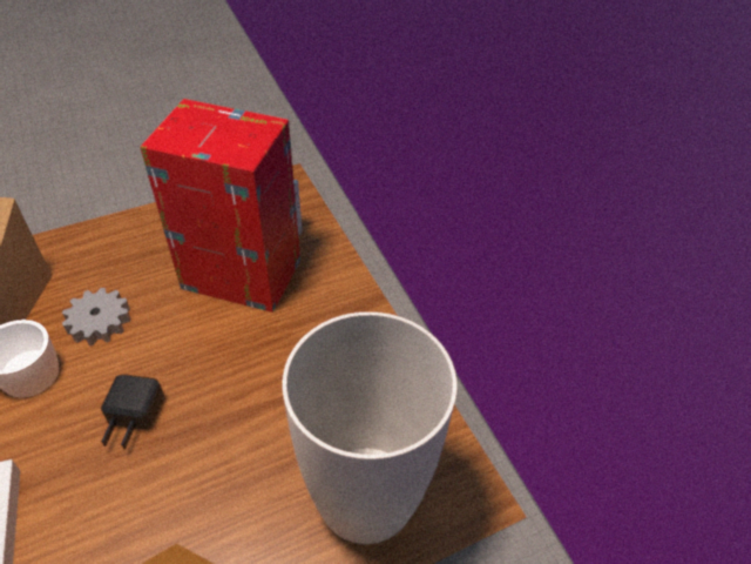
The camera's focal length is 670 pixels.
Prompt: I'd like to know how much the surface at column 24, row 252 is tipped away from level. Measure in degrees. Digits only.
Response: 90

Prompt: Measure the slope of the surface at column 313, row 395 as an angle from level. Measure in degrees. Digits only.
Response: 86

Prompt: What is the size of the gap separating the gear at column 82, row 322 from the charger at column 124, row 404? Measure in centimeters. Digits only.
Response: 4.6

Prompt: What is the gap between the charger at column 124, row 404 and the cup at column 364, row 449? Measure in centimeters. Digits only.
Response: 11.2

